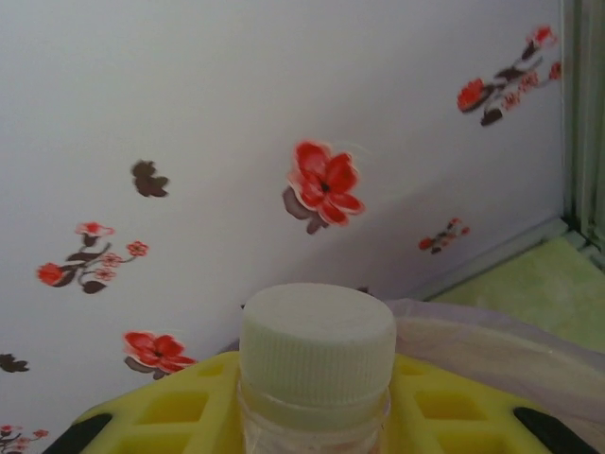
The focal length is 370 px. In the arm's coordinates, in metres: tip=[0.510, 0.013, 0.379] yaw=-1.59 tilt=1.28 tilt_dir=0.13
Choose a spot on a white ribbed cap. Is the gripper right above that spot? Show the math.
White ribbed cap: at (318, 340)
Where the gripper would land: (312, 371)
Offset right in the image ≈ 0.015 m
Offset up in the image ≈ -0.010 m (measured in the arm's xy plane; from this camera angle, the point appears above the landing spot)
Image right, in the arm's axes = (cos(yaw), sin(yaw)) = (cos(-1.59), sin(-1.59)) = (-0.019, -1.000)
Image up, in the arm's axes = (-sin(yaw), cos(yaw)) = (1.000, -0.019)
Move = offset right × image right + offset up × image up = 0.015 × (-0.019, -1.000) + (-0.010) × (1.000, -0.019) = (-0.010, -0.015) m
Target = tip + move = (0.510, 0.013) + (-0.010, -0.015) = (0.500, -0.002) m
Length of the move = √((-0.010)² + (-0.015)²) = 0.018 m
Lined up (within 0.02 m)? 0.018 < 0.02, so yes
